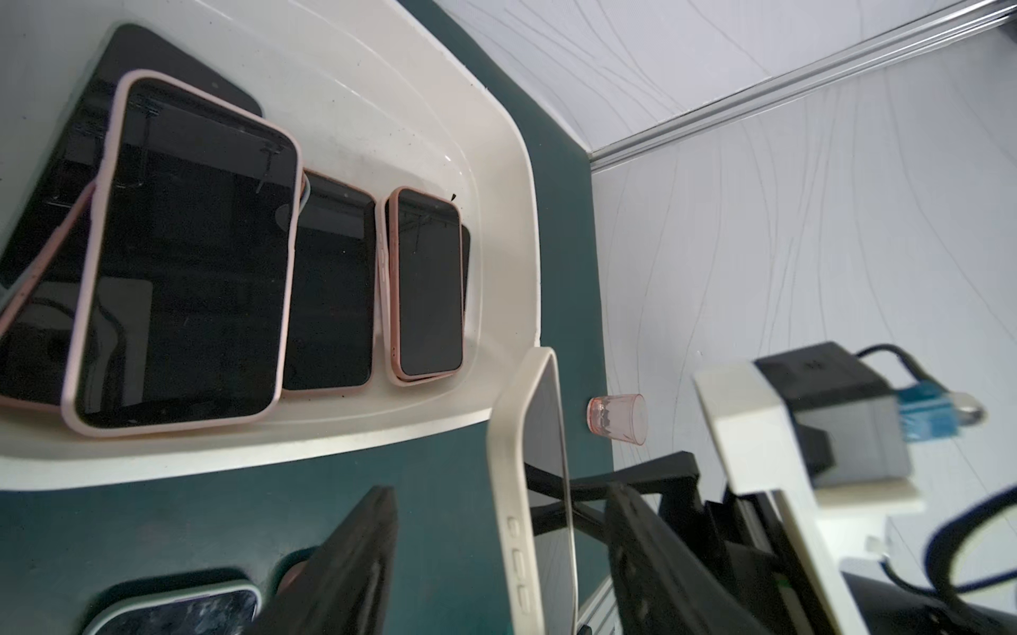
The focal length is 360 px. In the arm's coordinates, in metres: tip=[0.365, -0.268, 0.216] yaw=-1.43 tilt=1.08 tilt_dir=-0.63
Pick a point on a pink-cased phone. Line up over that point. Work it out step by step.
Pink-cased phone: pixel (104, 181)
Going straight down, the gripper lands at: (298, 459)
Offset right in the image: about -0.078 m
Offset up in the image: about 0.110 m
Image right, in the arm's axes = (cos(yaw), sin(yaw)) = (cos(-1.43), sin(-1.43)) = (0.140, -0.990)
Image up, in the arm's axes = (-sin(yaw), cos(yaw)) = (0.990, 0.140)
Move = offset right * image right + offset up * image up = -0.078 * (0.140, -0.990) + 0.110 * (0.990, 0.140) = (0.098, 0.093) m
New position = tip + move = (0.365, -0.268) + (0.098, 0.093) = (0.463, -0.175) m
Length of the move = sqrt(0.098^2 + 0.093^2) = 0.135 m
Lined up already (within 0.02 m)? 0.135 >= 0.02, so no
